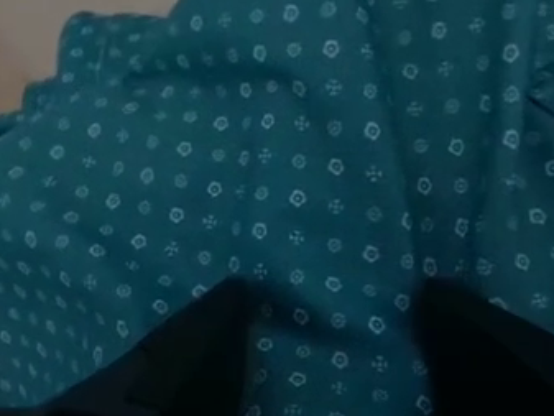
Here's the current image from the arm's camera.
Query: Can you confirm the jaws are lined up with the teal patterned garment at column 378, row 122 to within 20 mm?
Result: No
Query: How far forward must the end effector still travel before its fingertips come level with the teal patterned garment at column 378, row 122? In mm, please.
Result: 16
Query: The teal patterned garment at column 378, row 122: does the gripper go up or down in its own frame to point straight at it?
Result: up
